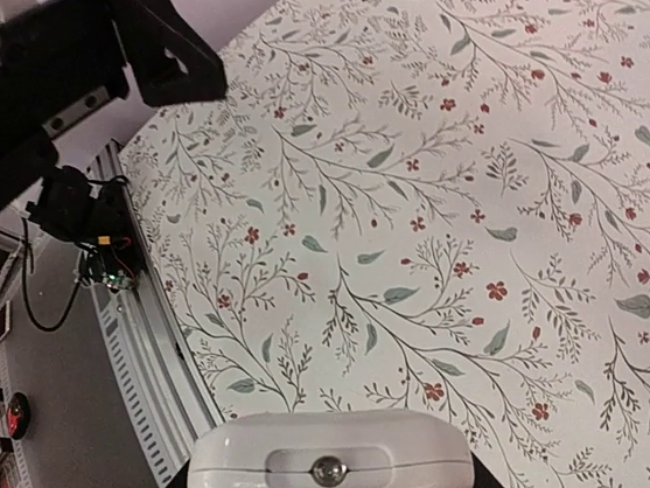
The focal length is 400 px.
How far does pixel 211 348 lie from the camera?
0.400 metres

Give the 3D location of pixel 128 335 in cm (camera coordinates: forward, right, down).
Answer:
(46.0, -25.1, 11.7)

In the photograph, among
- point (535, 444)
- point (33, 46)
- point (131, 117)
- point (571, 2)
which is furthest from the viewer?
point (131, 117)

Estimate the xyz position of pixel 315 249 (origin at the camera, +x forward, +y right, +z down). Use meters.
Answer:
(0.389, -0.009, 0.005)

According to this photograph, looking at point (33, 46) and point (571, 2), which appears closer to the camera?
point (33, 46)

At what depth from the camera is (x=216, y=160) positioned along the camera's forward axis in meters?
0.497

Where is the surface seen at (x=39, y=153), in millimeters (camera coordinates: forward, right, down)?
(140, -125, -39)

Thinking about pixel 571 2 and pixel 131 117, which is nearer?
pixel 571 2

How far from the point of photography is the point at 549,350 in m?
0.269

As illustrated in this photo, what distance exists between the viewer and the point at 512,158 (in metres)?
0.333

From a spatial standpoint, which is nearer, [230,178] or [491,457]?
[491,457]

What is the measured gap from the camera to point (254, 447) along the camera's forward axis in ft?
0.182

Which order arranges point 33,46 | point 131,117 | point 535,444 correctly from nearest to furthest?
1. point 33,46
2. point 535,444
3. point 131,117

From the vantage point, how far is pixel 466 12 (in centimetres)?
41.5

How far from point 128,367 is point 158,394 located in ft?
0.216

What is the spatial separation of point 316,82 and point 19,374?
721 mm

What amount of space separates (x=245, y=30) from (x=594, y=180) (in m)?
0.559

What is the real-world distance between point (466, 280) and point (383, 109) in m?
0.208

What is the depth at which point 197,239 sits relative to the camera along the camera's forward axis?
46.2 cm

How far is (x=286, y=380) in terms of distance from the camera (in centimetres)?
35.4

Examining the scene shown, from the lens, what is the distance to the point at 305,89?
0.475 meters

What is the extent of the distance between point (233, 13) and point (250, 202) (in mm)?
388

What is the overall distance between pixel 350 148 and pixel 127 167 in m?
0.394
